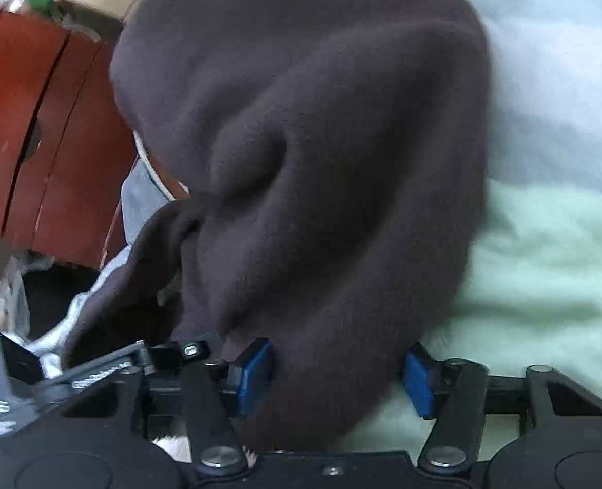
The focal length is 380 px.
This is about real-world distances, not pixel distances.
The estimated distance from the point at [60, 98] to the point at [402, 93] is 51 cm.
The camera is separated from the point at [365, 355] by 14 cm.
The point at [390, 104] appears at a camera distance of 14 cm.
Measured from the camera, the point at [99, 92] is 47 cm away.
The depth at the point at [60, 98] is 44 cm.
